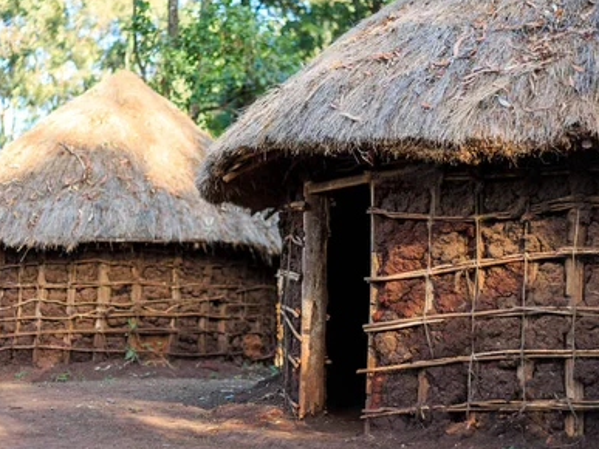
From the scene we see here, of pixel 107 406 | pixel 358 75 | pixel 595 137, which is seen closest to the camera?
pixel 595 137

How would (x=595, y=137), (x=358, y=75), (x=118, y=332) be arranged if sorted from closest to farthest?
(x=595, y=137) → (x=358, y=75) → (x=118, y=332)

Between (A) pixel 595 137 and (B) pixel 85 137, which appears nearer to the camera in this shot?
(A) pixel 595 137

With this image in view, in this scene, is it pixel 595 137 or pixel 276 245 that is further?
pixel 276 245

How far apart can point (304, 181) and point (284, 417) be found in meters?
1.90

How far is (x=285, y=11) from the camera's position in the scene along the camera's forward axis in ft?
73.6

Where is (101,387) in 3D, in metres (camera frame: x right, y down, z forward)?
(-2.12, 1.75, 12.30)

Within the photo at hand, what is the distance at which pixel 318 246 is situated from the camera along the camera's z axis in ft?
30.0

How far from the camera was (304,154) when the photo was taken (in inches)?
334

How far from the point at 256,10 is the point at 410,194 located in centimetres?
1440

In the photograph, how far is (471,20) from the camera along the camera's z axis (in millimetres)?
8614

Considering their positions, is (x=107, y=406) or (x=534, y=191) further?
(x=107, y=406)

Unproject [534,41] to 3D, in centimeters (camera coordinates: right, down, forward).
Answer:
(163, -127, 813)

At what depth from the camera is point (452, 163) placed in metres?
7.80

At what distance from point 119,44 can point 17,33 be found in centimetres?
340

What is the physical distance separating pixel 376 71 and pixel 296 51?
13.7m

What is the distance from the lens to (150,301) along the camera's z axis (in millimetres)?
14790

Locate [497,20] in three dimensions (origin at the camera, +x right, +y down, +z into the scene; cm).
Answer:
(144, -148, 848)

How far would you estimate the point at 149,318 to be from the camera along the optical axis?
1481cm

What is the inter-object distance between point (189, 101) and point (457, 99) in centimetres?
1365

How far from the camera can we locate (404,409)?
814cm

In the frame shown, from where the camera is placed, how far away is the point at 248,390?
11.1 metres

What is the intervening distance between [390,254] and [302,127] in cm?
110
